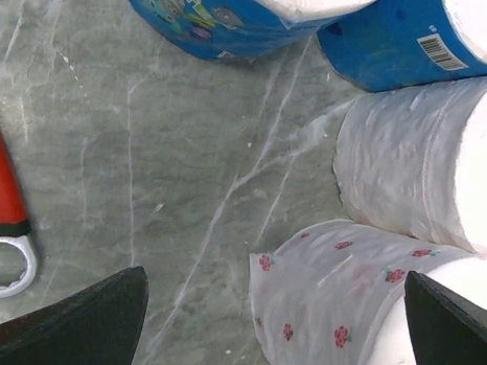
- Wedging a spacer between the plain white roll at (461, 160) and the white paper roll at (328, 281), should it be placed just left or right of the white paper roll at (328, 281) in the image? Return JSON.
- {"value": "right"}
- When swapping the white paper roll at (328, 281) and the plain white roll at (461, 160), which object travels toward the left of the frame: the white paper roll at (328, 281) or the plain white roll at (461, 160)? Return JSON.
- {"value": "the plain white roll"}
- Picture a shutter sliding down over the image from the top. Which gets covered first: the white paper roll at (328, 281) or the plain white roll at (461, 160)? Return JSON.
- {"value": "the plain white roll"}
